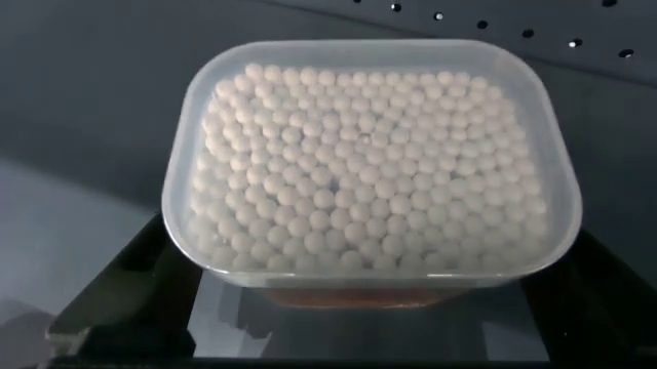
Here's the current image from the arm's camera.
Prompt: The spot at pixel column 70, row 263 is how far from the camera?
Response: 16.7 centimeters

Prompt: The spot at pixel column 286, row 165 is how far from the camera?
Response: 8.4 centimeters

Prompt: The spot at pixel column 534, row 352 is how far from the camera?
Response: 13.4 centimeters

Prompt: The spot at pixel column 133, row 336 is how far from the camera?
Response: 6.6 centimeters

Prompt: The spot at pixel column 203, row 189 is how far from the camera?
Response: 8.4 centimeters

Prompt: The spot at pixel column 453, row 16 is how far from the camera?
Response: 20.0 centimeters

